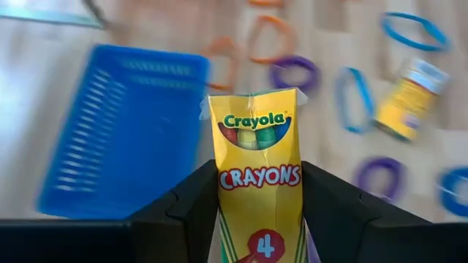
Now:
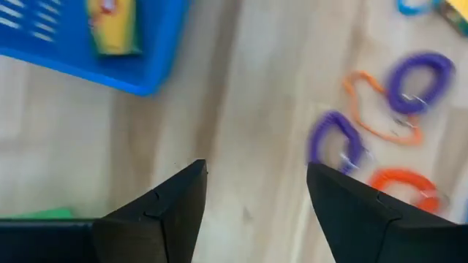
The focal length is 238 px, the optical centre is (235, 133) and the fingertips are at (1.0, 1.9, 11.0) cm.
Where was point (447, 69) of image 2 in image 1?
[398, 167]
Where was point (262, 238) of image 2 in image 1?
out of view
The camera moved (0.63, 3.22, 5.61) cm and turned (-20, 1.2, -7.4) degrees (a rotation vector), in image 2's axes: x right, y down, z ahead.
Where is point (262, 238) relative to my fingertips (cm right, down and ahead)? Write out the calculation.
In image 1: out of view, so can't triangulate
Depth ~ 19.8 cm
Right of the camera = (x - centre x) * depth / focal length = (262 - 235) * 19.8 / 238 = 2.2 cm
Down from the camera = (y - centre y) * depth / focal length = (238 - 133) * 19.8 / 238 = 8.7 cm
Offset = (right, down, depth) - fingertips = (2.2, 8.7, 19.8) - (1.0, 1.9, 11.0) = (1.2, 6.8, 8.8) cm
Would closing now pinch that exact spot? no
